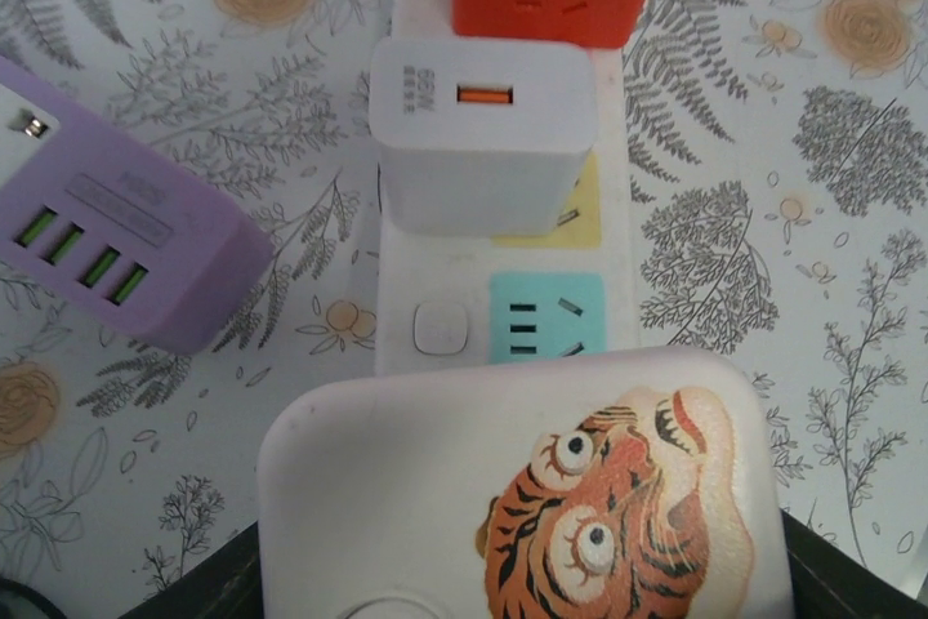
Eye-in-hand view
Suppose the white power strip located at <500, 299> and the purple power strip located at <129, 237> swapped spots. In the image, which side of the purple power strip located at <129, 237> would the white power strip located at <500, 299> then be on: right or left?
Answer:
left
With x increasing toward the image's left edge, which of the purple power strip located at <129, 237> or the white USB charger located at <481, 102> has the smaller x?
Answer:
the white USB charger
